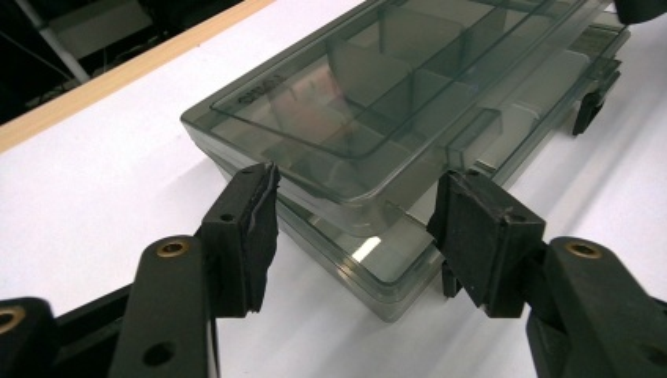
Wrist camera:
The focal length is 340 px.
Distance of the spot at (288,233) from the lens? About 16.7 cm.
If I'm looking through this camera, how far away is the spot at (378,307)? About 13.2 cm.
In this photo, does the spot at (493,93) lie less than 10 cm from the point the shot was taken from? Nope.
What's the z-distance of the spot at (87,98) from the camera? About 33.8 cm.
what depth is the spot at (331,214) at About 10.5 cm.
Where along the depth axis is the spot at (288,169), counting from the camera? About 12.5 cm.
